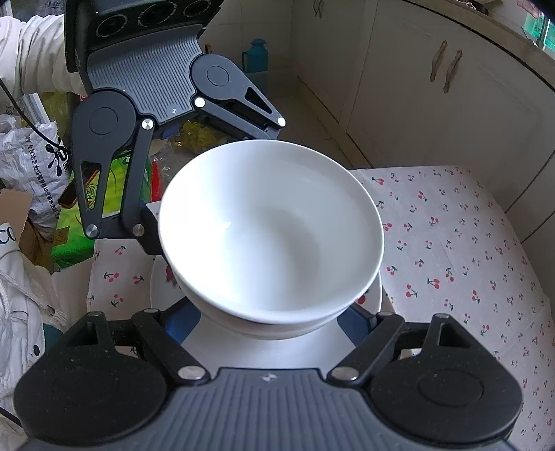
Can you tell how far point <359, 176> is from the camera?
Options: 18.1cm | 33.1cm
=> 33.1cm
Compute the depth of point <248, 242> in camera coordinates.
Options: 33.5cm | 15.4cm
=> 15.4cm
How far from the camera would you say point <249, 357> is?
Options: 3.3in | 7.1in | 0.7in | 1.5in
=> 7.1in
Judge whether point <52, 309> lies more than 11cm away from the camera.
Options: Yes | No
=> Yes
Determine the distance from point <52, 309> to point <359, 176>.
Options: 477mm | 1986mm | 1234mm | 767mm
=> 477mm
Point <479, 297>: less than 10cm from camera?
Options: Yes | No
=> No
